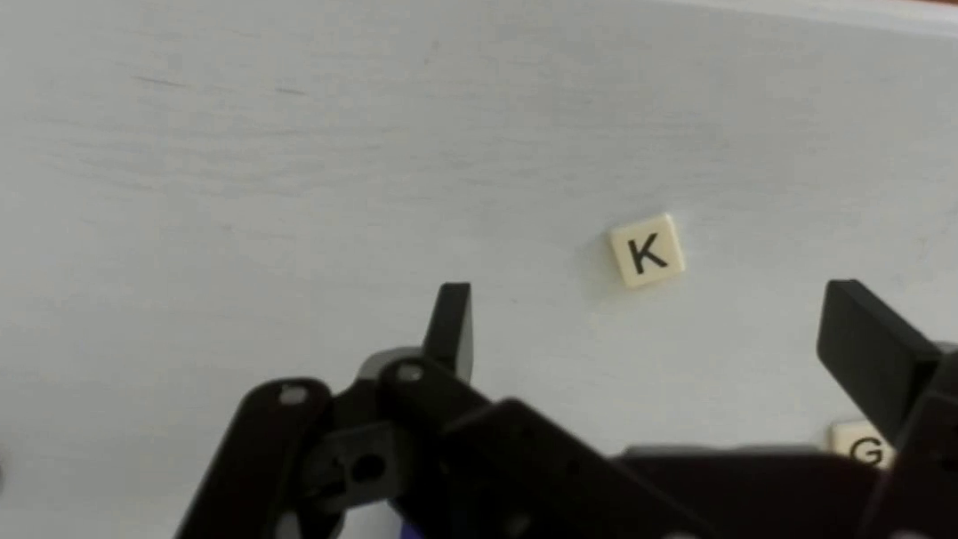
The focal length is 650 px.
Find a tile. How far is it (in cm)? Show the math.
Pixel: (644, 242)
Edge pixels: (617, 260), (678, 242)
Apparent size = √((678 − 617)² + (260 − 242)²) = 64 px
Real size ≈ 1.9 cm
Depth = focal length × real size ÷ apparent size = 650 × 1.9 ÷ 64 = 19.3 cm
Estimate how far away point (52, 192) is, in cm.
19.4
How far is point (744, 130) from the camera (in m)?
0.18
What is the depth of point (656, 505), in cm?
7.5
